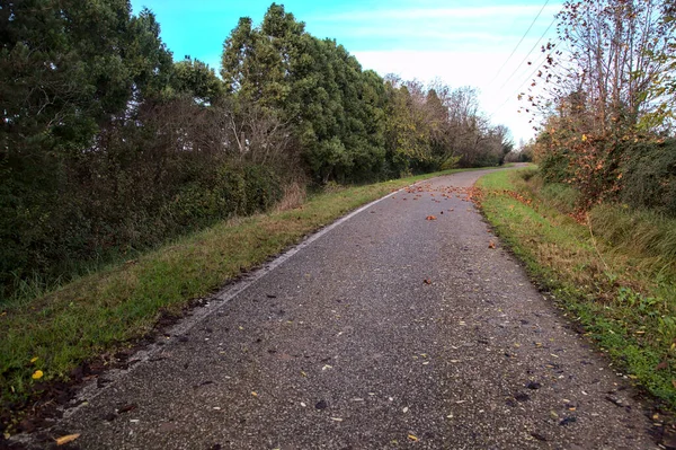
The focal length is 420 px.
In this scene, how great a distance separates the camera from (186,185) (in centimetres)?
1127

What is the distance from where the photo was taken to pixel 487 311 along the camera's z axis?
4270 mm

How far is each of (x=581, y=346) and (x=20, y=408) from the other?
4072 mm

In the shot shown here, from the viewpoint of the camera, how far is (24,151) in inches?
293

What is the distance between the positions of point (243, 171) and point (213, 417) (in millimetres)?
10194

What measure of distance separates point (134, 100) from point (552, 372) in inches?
685

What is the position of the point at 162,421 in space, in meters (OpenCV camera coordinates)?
(-1.03, 1.15, 2.48)

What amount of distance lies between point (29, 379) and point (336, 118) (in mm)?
21887

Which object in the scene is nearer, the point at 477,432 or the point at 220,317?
the point at 477,432

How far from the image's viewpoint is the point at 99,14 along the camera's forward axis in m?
14.3

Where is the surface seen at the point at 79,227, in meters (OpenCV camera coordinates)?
(-5.19, 0.05, 8.47)

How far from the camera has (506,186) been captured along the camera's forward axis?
859 inches

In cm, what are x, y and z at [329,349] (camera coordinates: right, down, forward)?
(-7, 101, 343)

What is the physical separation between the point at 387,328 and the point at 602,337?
185 cm

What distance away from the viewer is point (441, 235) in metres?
8.27

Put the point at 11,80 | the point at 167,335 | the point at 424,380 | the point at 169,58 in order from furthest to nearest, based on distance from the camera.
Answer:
1. the point at 169,58
2. the point at 11,80
3. the point at 167,335
4. the point at 424,380

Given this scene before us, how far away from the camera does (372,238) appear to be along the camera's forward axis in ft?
25.9

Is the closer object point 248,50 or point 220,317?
point 220,317

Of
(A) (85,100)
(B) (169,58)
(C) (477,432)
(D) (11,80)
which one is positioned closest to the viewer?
(C) (477,432)

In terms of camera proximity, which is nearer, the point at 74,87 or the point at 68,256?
the point at 68,256

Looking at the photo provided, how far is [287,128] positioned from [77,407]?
17075 millimetres

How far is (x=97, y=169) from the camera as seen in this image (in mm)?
9273

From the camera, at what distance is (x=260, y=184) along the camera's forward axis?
493 inches
